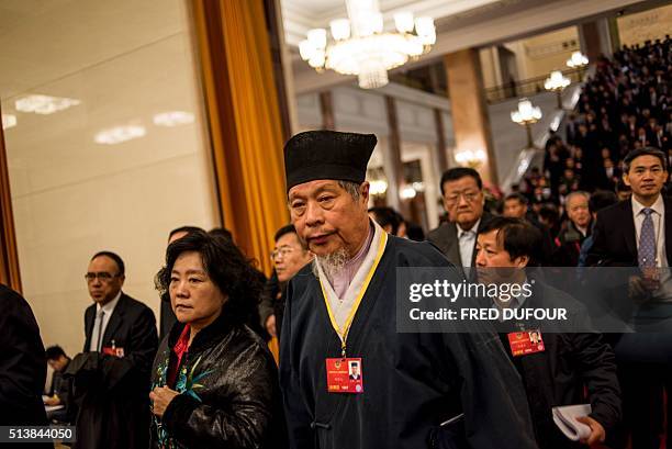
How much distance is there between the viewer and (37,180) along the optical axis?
4.45 metres

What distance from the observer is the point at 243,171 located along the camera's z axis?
15.3 feet

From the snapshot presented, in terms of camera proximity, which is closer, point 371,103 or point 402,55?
point 402,55

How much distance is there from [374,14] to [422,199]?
12472mm

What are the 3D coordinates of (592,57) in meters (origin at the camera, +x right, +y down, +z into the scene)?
(1.82, -1.18, 4.44)

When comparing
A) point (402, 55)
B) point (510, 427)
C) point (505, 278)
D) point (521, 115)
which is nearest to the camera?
point (510, 427)

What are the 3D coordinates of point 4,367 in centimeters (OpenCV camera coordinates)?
(-110, 47, 208)

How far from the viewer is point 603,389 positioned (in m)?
2.03

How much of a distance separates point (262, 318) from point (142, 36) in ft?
7.94

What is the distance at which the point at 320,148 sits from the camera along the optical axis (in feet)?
5.04

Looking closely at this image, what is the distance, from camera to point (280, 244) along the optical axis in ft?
10.6

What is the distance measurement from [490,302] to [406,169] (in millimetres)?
16466

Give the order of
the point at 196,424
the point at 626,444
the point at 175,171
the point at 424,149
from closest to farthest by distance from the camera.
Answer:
the point at 196,424 → the point at 626,444 → the point at 175,171 → the point at 424,149

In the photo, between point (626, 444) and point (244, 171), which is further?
point (244, 171)

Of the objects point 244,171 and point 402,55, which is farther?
point 402,55

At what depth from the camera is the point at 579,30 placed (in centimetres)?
518

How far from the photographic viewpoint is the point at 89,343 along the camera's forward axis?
313 cm

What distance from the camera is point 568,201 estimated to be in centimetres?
442

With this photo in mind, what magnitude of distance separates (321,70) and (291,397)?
17.6ft

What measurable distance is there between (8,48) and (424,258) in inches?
139

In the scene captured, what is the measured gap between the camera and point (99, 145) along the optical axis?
4750 millimetres

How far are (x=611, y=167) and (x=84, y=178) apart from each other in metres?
3.80

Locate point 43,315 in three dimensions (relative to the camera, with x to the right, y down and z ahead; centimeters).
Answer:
(-195, 61, 418)
